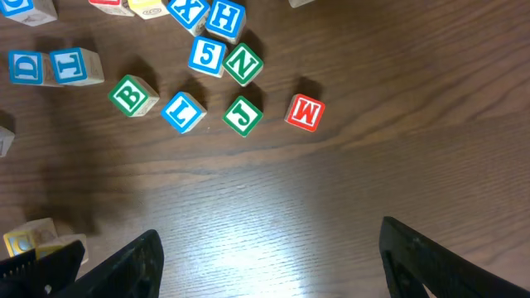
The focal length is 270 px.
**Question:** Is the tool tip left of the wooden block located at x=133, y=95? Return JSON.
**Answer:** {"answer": false}

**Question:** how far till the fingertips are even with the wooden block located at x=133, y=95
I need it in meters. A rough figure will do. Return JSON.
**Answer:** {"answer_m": 0.18}

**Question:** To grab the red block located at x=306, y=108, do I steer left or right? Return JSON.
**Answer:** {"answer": "right"}

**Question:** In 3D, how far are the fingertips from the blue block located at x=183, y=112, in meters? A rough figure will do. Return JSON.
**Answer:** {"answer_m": 0.20}

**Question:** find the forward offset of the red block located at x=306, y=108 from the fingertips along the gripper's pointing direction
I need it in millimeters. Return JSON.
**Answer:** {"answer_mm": 184}

